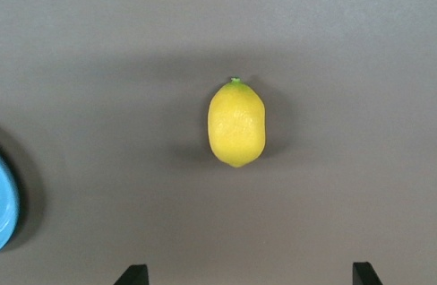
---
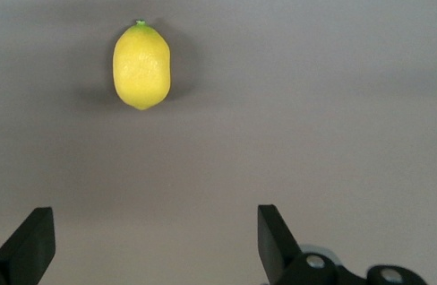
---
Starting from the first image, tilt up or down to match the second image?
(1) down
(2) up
1
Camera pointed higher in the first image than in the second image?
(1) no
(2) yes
2
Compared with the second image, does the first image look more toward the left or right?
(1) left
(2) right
1
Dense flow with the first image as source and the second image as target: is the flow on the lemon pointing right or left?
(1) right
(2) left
2
